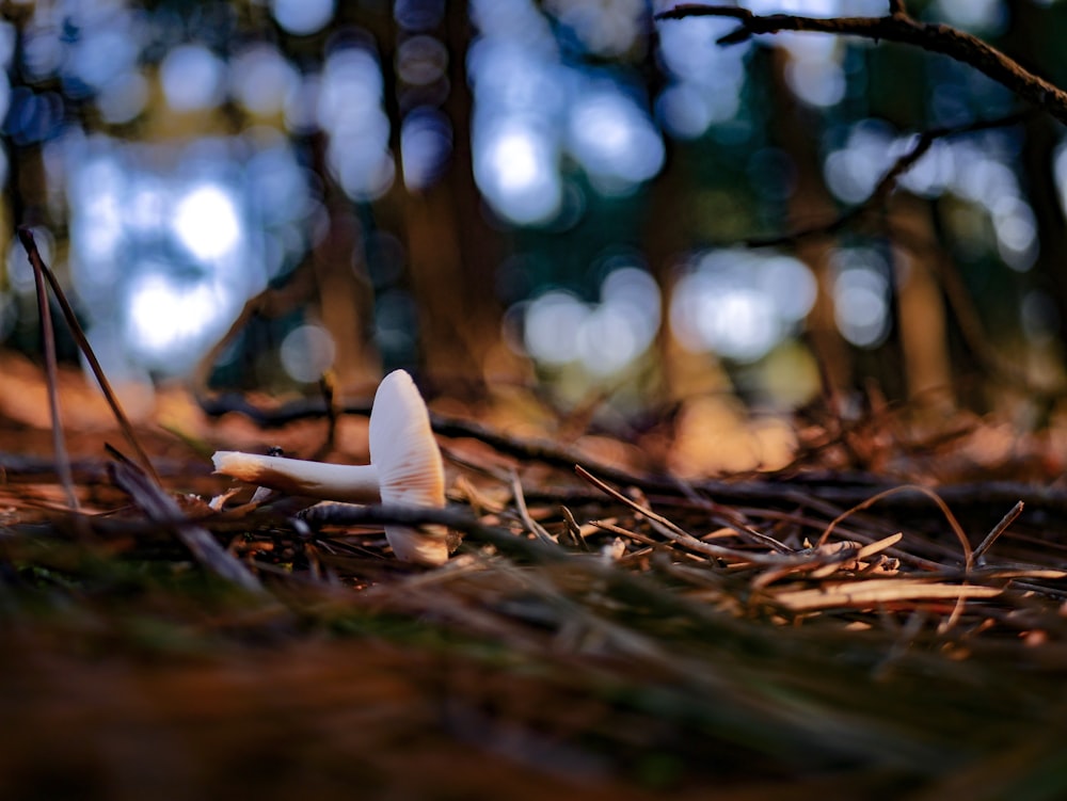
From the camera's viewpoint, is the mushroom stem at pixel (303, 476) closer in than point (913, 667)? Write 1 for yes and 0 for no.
0
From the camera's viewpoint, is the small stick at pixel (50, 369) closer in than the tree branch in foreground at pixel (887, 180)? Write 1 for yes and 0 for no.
1
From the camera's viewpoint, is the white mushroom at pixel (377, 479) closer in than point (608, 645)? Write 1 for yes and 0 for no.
0
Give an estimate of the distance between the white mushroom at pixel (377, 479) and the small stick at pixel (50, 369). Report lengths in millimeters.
96 mm
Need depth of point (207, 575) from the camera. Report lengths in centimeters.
23.3 cm
